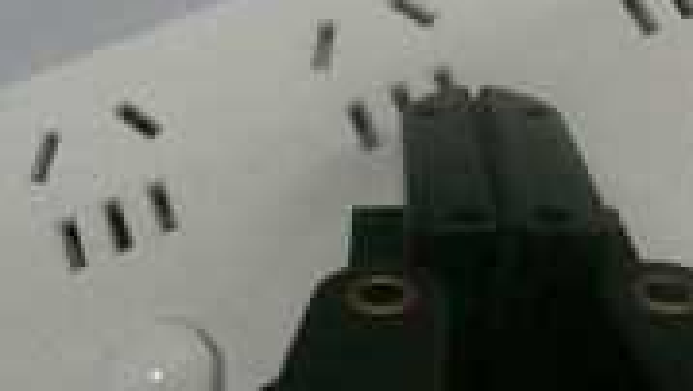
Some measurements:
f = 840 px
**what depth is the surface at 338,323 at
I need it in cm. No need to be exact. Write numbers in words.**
Seven centimetres

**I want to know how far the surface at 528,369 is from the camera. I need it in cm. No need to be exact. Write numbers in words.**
Eight centimetres

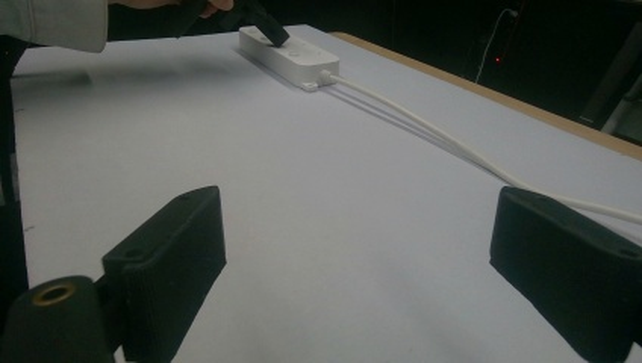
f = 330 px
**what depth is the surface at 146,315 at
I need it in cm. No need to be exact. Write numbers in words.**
Six centimetres

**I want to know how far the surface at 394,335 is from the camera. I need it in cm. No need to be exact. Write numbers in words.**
Seventeen centimetres

